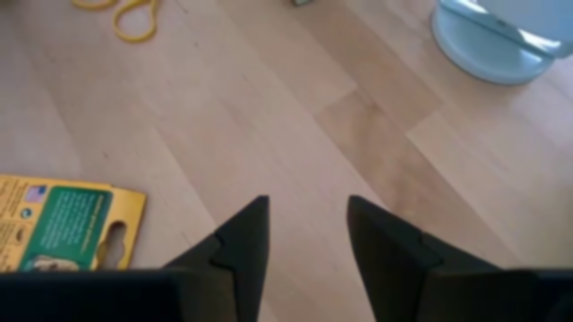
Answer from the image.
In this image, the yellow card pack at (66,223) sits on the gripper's left.
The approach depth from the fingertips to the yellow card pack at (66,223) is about 1.5 inches.
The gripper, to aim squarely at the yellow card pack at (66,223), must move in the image down.
